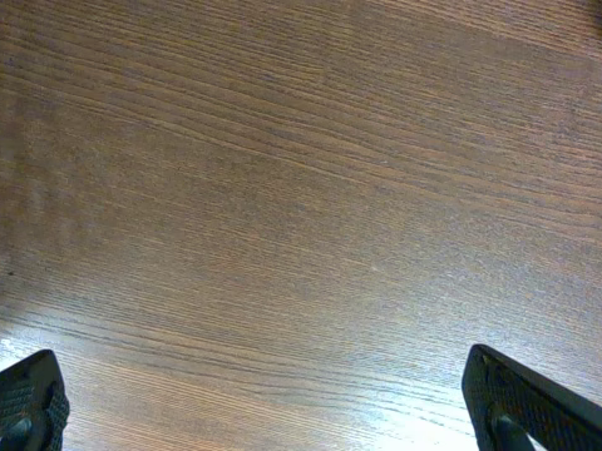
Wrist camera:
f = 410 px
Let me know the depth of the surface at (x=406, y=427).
310 millimetres.

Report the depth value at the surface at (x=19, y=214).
265 millimetres.

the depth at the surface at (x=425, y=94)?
259 millimetres.

